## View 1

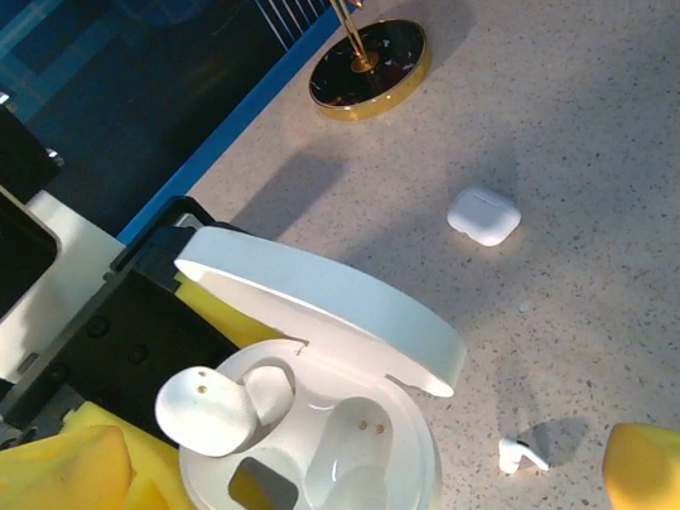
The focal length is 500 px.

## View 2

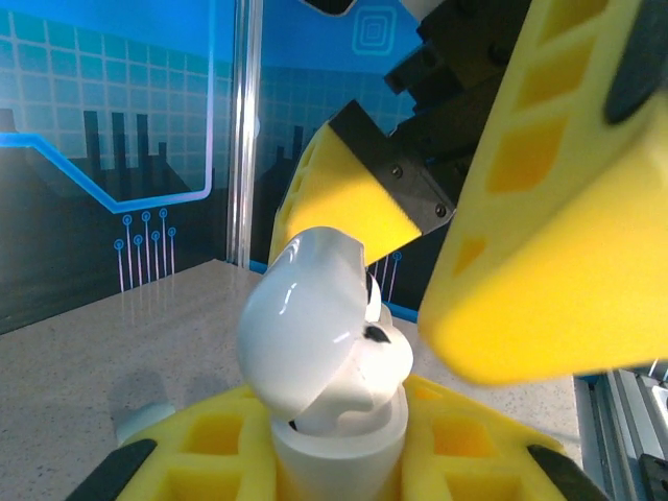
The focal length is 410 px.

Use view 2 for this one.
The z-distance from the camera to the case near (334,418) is 0.055 m.
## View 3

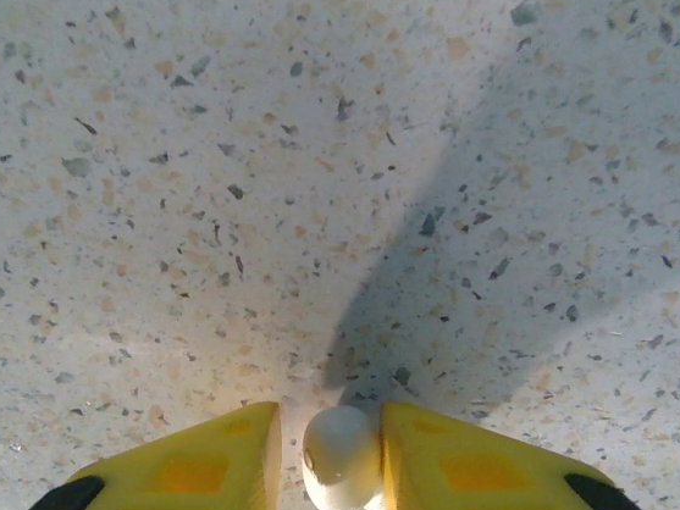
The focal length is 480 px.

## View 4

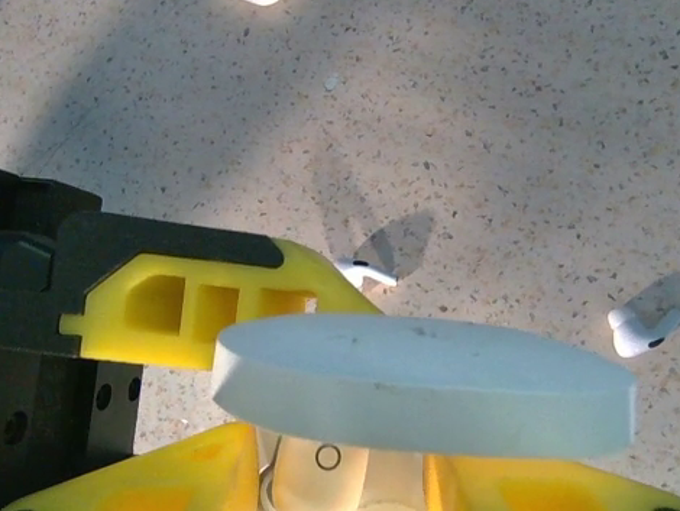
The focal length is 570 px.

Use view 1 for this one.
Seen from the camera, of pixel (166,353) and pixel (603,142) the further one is pixel (603,142).
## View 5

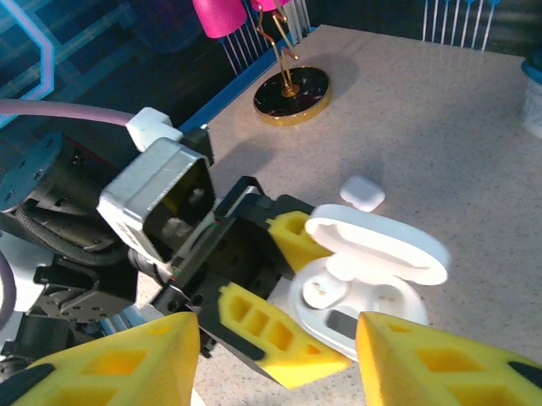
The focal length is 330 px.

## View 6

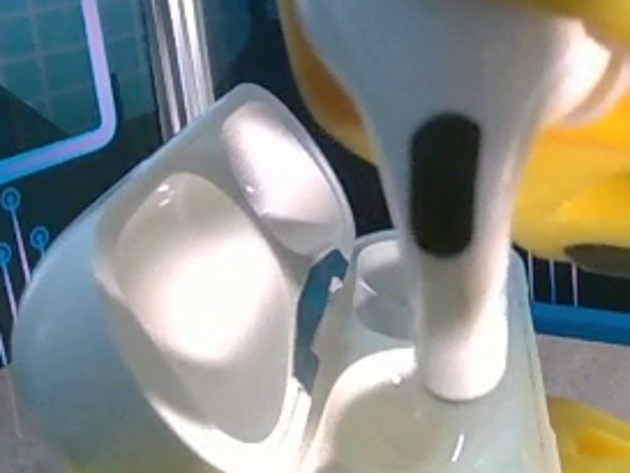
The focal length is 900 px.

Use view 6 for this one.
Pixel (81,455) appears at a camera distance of 0.064 m.
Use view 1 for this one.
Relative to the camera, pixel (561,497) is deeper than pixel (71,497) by 0.219 m.
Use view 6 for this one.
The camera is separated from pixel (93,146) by 0.794 m.
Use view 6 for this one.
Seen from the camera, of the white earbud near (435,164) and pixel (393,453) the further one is pixel (393,453).
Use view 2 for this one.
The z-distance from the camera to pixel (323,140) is 0.149 m.
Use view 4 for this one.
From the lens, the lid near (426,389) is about 0.063 m away.
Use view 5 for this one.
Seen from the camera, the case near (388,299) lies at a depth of 0.148 m.
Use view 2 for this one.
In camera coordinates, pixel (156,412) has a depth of 0.401 m.
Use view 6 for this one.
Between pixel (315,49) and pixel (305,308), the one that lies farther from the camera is pixel (305,308).
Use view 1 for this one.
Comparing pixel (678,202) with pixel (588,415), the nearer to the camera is pixel (588,415).
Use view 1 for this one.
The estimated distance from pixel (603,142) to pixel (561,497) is 0.290 m.
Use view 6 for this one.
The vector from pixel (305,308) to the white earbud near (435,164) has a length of 0.038 m.
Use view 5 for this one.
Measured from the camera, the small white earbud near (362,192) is 0.460 m away.
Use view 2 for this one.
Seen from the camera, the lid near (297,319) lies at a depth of 0.053 m.
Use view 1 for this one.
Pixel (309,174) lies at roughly 0.568 m from the camera.
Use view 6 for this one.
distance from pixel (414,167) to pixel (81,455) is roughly 0.031 m
